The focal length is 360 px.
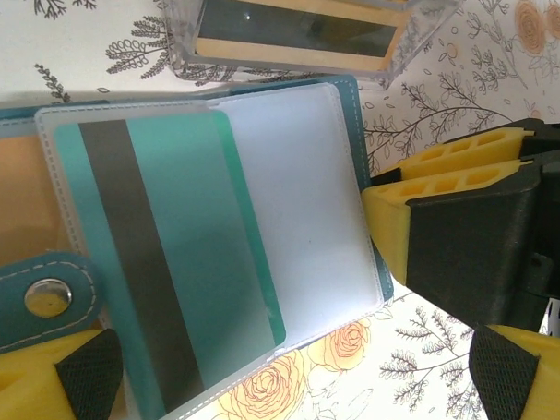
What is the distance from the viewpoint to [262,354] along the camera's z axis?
4.89 inches

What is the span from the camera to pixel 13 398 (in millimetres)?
61

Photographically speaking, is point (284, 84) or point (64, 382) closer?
point (64, 382)

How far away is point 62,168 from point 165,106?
3.7 cm

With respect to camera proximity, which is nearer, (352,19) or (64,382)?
(64,382)

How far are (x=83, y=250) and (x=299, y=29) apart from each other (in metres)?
0.105

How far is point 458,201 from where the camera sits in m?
0.109

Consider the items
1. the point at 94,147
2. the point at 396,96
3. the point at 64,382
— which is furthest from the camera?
the point at 396,96

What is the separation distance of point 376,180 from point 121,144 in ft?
0.349

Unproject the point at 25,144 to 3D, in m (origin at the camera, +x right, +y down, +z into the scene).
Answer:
(-0.070, -0.018, 0.100)

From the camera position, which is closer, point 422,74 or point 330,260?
point 330,260

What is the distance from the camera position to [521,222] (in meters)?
0.101

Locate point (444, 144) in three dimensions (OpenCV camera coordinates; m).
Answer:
(0.073, -0.029, 0.157)

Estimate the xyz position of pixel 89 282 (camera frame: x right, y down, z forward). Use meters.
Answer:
(-0.048, 0.019, 0.092)

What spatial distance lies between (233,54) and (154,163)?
0.051 m

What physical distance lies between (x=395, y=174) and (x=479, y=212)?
0.177ft

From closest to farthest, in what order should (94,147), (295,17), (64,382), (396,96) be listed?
(64,382) → (94,147) → (295,17) → (396,96)

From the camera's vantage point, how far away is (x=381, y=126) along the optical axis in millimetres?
175

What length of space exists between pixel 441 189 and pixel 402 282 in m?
0.038

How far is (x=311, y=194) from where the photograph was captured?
0.454ft

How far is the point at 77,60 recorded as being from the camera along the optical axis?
11.5 centimetres

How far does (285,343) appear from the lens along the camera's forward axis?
130 millimetres

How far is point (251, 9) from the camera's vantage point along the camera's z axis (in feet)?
0.395
